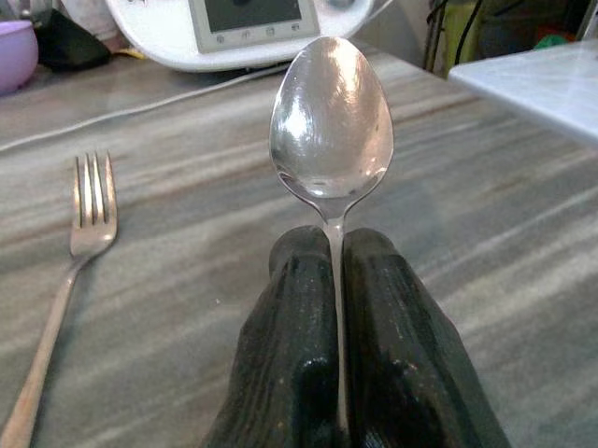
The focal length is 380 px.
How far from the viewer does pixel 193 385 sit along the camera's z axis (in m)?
0.125

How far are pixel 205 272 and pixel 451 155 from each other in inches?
6.29

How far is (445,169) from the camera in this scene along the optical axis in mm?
216

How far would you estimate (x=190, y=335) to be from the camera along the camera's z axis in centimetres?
14.1

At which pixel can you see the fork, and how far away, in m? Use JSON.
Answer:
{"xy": [66, 281], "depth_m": 0.168}

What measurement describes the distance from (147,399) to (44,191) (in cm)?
17.9

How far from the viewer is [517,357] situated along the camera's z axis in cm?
12.2

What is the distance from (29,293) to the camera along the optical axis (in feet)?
0.547

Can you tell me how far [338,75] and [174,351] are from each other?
11.4 cm

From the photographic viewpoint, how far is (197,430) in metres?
0.113

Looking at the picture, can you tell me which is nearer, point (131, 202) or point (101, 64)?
point (131, 202)

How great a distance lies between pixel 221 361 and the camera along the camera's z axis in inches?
5.16

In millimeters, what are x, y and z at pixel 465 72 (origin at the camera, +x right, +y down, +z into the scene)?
(166, -144, 370)

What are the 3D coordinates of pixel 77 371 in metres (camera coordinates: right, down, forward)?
(-0.077, 0.054, 0.133)

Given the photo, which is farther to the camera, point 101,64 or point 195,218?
point 101,64

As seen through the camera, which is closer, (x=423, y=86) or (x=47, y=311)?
(x=47, y=311)

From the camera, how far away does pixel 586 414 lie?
0.107 m
